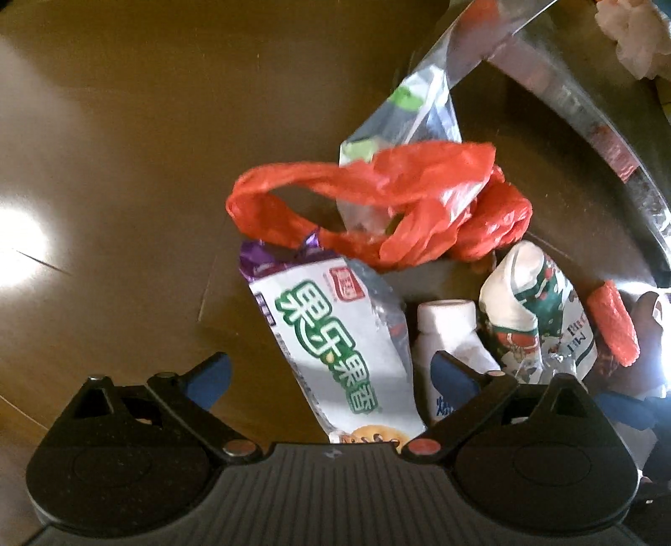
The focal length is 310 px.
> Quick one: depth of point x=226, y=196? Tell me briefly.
Point x=226, y=196 has a depth from the camera of 19 cm.
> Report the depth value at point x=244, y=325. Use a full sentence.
Relative to the camera, point x=244, y=325 sits at a depth of 19 cm.
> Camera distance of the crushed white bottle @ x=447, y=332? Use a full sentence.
Looking through the camera, the crushed white bottle @ x=447, y=332 is about 18 cm away.
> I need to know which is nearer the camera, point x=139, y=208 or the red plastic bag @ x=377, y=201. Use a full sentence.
Comparing point x=139, y=208 with the red plastic bag @ x=377, y=201, the nearer to the camera is the red plastic bag @ x=377, y=201.
